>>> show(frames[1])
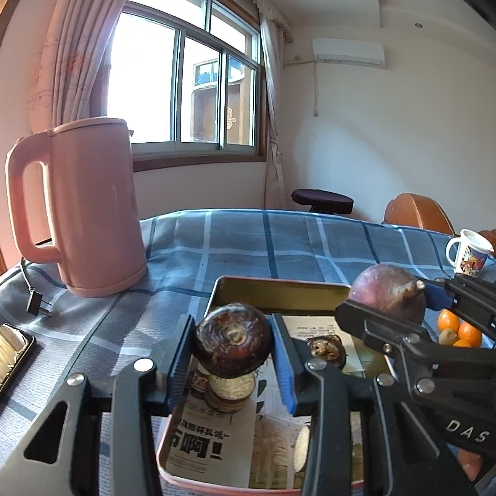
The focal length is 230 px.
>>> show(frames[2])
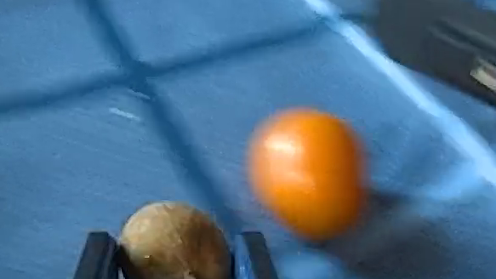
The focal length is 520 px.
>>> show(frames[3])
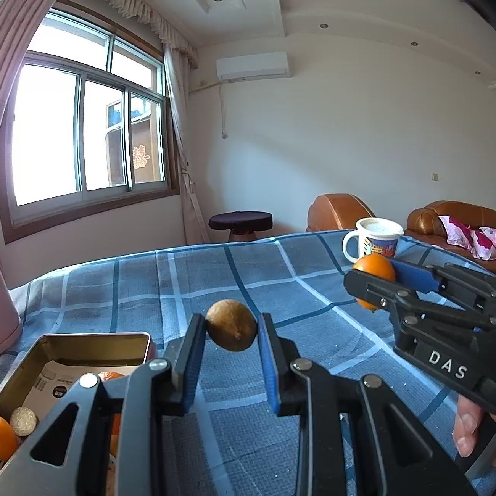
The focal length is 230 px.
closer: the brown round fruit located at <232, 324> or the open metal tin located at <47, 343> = brown round fruit
